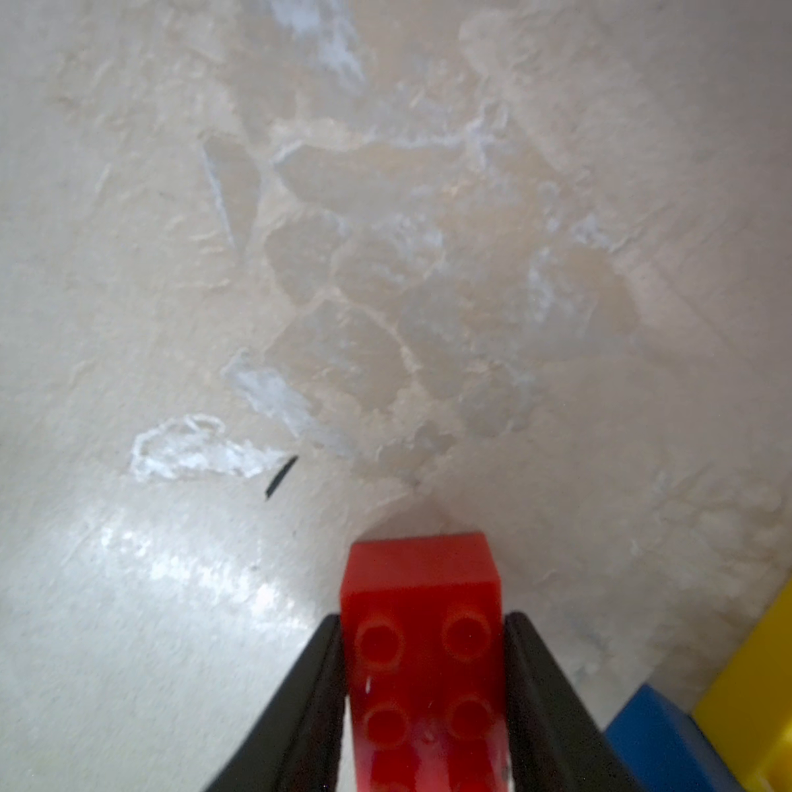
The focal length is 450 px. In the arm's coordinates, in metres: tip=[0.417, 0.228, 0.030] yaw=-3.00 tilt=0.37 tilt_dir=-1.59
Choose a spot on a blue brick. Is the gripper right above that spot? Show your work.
Blue brick: pixel (662, 741)
Spot straight below the gripper: (428, 646)
Error right in the image ≈ 0.054 m
Error up in the image ≈ -0.024 m
Image right, in the arm's axes = (cos(yaw), sin(yaw)) = (cos(-3.00), sin(-3.00)) = (-0.990, -0.141)
Image up, in the arm's axes = (-sin(yaw), cos(yaw)) = (0.141, -0.990)
Move = error right · image right + error up · image up = 0.054 · (-0.990, -0.141) + (-0.024) · (0.141, -0.990) = (-0.057, 0.016) m
Target = tip + move = (0.417, 0.228) + (-0.057, 0.016) = (0.360, 0.244) m
Length of the move = √((-0.057)² + 0.016²) = 0.059 m
Lined up (within 0.02 m)? 0.059 ≥ 0.02, so no
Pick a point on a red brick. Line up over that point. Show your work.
Red brick: pixel (420, 569)
Spot straight below the gripper: (428, 646)
Error right in the image ≈ -0.002 m
Error up in the image ≈ 0.016 m
Image right, in the arm's axes = (cos(yaw), sin(yaw)) = (cos(-3.00), sin(-3.00)) = (-0.990, -0.141)
Image up, in the arm's axes = (-sin(yaw), cos(yaw)) = (0.141, -0.990)
Move = error right · image right + error up · image up = -0.002 · (-0.990, -0.141) + 0.016 · (0.141, -0.990) = (0.004, -0.016) m
Target = tip + move = (0.417, 0.228) + (0.004, -0.016) = (0.421, 0.212) m
Length of the move = √(0.004² + (-0.016)²) = 0.016 m
Already lined up (within 0.02 m)? 0.016 < 0.02, so yes
